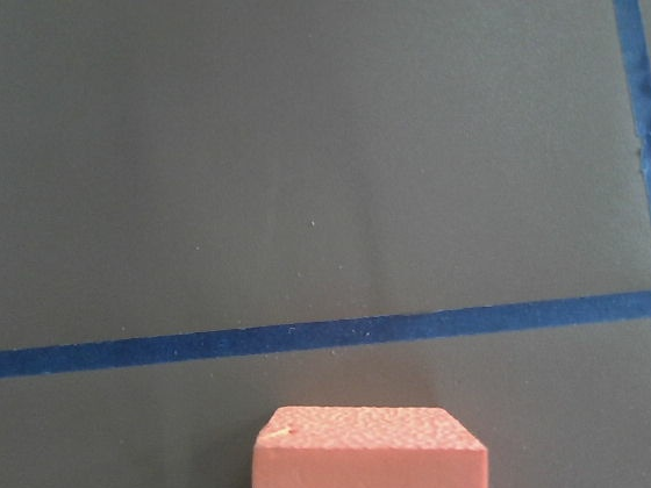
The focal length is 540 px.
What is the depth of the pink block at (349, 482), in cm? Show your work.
Physical size ≈ 5.8 cm
Opposite edges: (252, 482), (487, 482)
Size in pixels = 487 − 252 = 235 px
Depth = focal length × physical size / size in pixels = 540 × 5.8 / 235 = 13.3 cm
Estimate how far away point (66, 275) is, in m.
0.20
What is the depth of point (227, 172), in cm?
20.1
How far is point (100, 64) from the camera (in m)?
0.20
